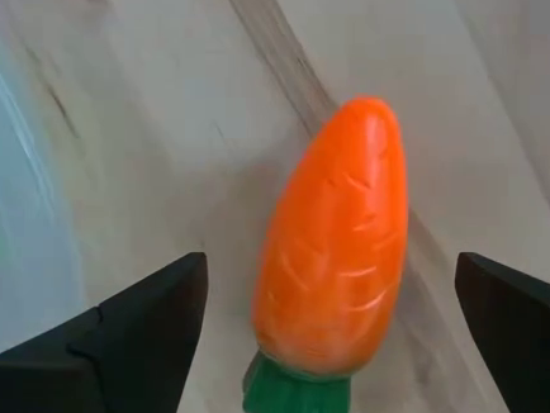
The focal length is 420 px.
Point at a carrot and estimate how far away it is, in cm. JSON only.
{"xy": [327, 284], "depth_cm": 10.1}
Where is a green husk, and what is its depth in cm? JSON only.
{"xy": [294, 399], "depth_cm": 10.5}
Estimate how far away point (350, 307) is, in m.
0.10
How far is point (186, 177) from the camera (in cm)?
13.6
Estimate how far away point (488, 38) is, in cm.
12.2
